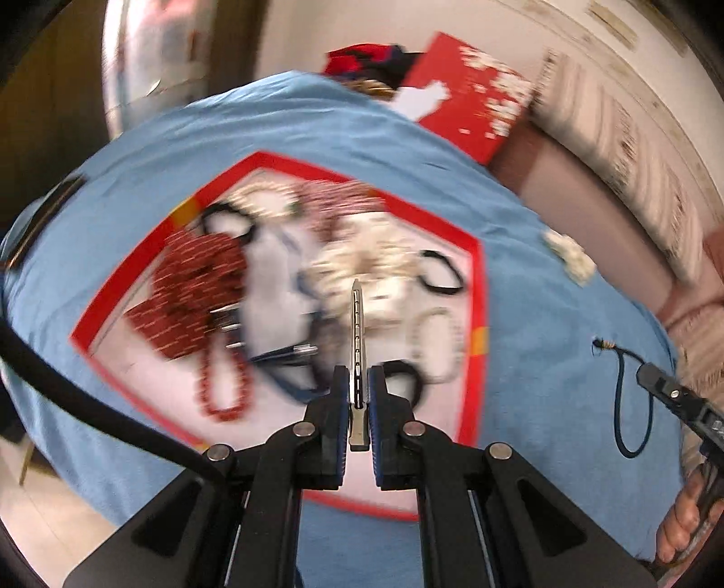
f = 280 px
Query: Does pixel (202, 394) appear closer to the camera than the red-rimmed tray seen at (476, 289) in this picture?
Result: Yes.
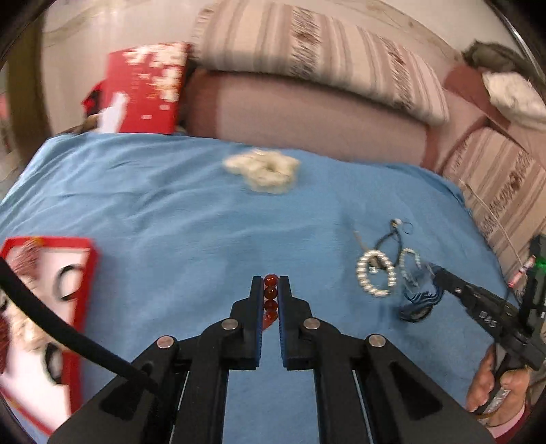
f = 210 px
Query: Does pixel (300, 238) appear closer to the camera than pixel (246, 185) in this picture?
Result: Yes.
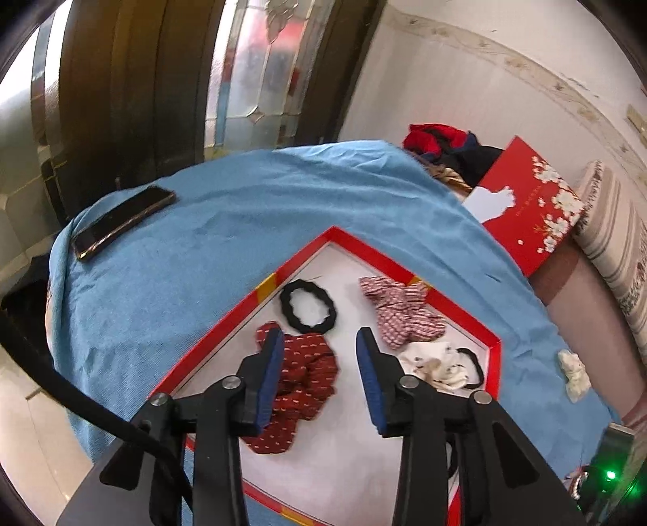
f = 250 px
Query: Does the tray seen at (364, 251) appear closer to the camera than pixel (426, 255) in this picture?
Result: Yes.
